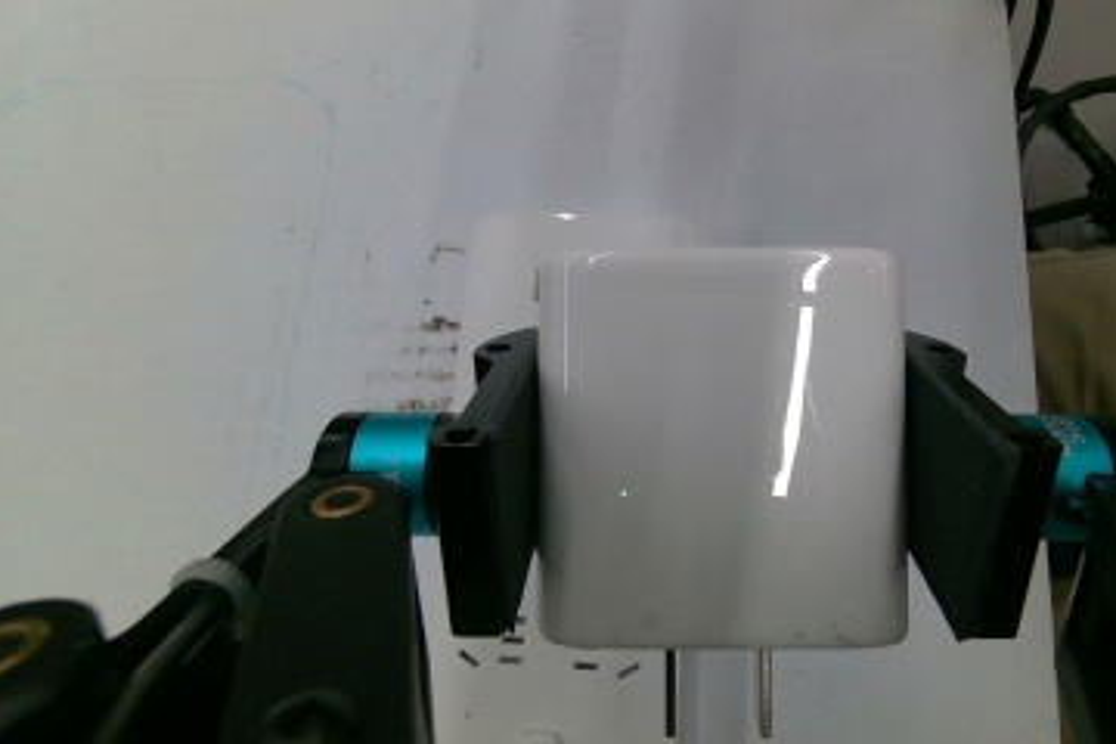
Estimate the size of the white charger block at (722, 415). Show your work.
Real size ≈ 4.5 cm
Opposite edges: (722, 249), (722, 646)
Size in pixels = 646 - 249 = 397 px
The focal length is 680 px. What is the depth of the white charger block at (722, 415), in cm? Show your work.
Distance from the camera = focal length × real size / size in pixels = 680 × 4.5 / 397 = 7.7 cm
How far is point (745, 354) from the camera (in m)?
0.075
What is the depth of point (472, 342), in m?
0.275
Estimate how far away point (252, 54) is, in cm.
31.8
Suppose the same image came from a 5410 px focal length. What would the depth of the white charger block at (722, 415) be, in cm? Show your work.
Distance from the camera = focal length × real size / size in pixels = 5410 × 4.5 / 397 = 61.3 cm
